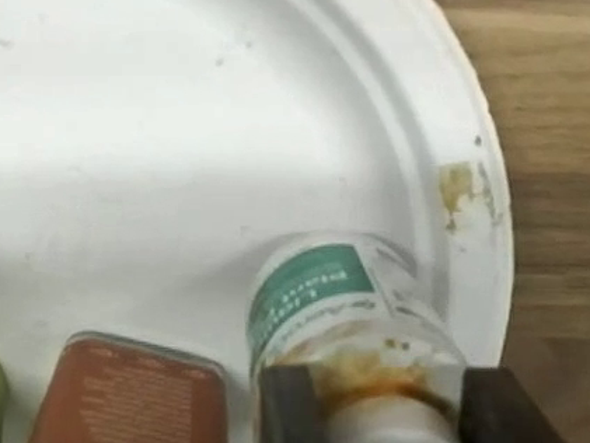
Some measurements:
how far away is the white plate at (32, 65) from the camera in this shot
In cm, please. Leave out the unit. 24
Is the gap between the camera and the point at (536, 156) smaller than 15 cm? no
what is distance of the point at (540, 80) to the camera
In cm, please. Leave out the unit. 25
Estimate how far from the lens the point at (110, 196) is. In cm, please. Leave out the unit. 25
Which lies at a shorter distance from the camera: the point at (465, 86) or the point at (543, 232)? point at (465, 86)
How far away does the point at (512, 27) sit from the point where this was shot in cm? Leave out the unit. 25
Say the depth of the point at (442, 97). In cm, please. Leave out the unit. 23
